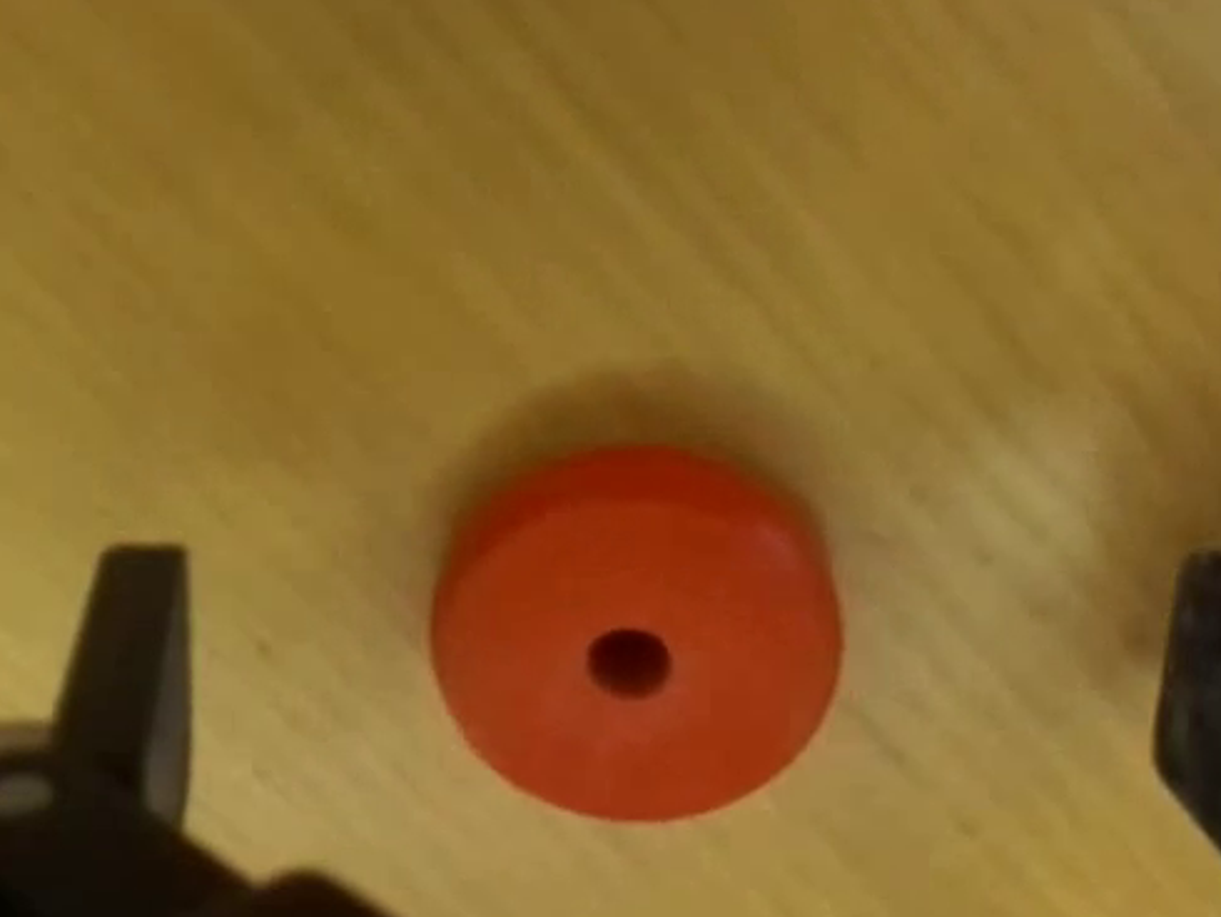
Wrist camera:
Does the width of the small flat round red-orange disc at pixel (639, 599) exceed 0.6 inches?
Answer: Yes.
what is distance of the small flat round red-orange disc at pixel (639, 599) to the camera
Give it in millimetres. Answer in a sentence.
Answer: From the viewpoint of this photo, the small flat round red-orange disc at pixel (639, 599) is 163 millimetres away.
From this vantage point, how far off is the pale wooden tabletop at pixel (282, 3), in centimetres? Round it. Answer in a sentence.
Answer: The pale wooden tabletop at pixel (282, 3) is at a depth of 15 centimetres.
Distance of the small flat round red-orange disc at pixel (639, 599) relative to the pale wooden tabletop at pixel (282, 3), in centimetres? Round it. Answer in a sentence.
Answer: A straight line from the pale wooden tabletop at pixel (282, 3) to the small flat round red-orange disc at pixel (639, 599) would be 6 centimetres long.
